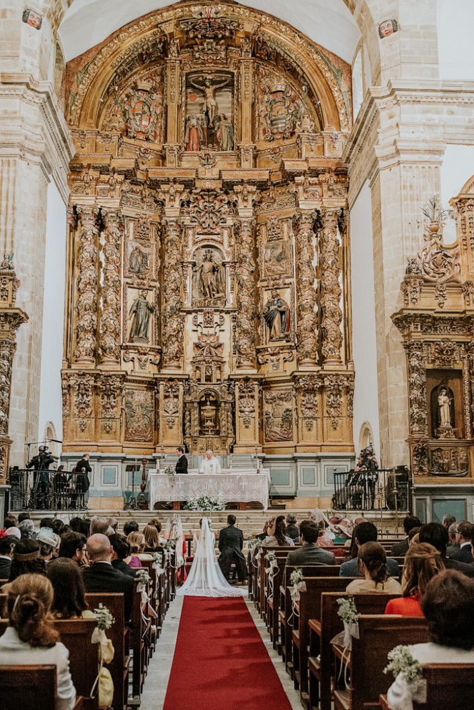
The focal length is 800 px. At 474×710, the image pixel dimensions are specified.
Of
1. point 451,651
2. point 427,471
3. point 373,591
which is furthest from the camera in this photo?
point 427,471

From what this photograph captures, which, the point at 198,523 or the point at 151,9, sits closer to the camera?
the point at 198,523

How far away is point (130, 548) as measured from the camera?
29.6 feet

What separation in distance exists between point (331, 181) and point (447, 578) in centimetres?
2187

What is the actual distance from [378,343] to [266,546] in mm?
9482

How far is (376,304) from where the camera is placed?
20078mm

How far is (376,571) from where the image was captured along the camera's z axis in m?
5.83

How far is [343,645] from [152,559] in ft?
13.3

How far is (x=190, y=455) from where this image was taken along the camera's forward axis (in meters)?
23.4

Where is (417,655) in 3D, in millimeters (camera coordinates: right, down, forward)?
(832, 1386, 3676)

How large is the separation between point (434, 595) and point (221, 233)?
22326mm

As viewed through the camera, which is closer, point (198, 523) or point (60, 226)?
point (198, 523)

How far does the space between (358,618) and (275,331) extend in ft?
65.2

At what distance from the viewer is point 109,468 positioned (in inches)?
891

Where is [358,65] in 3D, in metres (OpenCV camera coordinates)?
(3.72, -8.85, 24.36)

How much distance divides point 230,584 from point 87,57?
56.8ft

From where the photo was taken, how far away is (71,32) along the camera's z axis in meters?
23.4

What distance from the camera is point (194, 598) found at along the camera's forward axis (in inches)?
520

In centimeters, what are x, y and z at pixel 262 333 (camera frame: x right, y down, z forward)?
(80, -66, 2481)

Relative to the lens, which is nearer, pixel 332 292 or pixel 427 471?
pixel 427 471

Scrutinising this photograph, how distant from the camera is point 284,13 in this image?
24.6 meters

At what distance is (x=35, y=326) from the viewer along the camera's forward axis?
19.1m

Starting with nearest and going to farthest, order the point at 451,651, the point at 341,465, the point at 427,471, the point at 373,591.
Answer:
the point at 451,651, the point at 373,591, the point at 427,471, the point at 341,465
